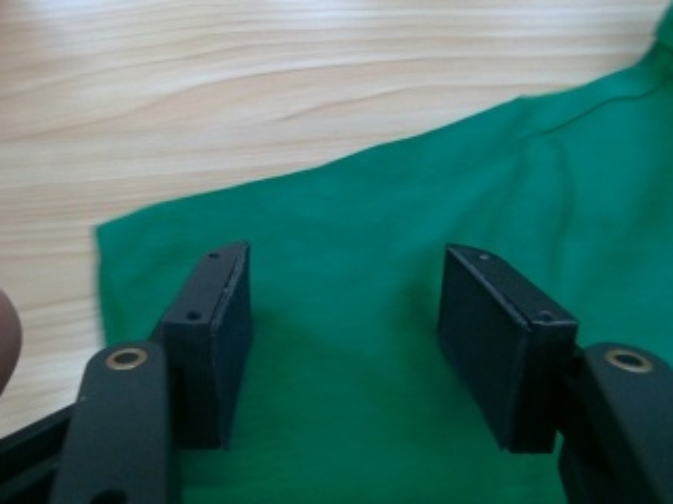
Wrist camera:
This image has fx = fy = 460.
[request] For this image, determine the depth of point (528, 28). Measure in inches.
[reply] 6.7
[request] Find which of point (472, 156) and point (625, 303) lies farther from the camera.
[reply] point (472, 156)
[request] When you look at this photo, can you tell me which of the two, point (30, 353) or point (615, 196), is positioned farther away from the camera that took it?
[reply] point (615, 196)
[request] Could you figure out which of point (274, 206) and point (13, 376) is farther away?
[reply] point (274, 206)
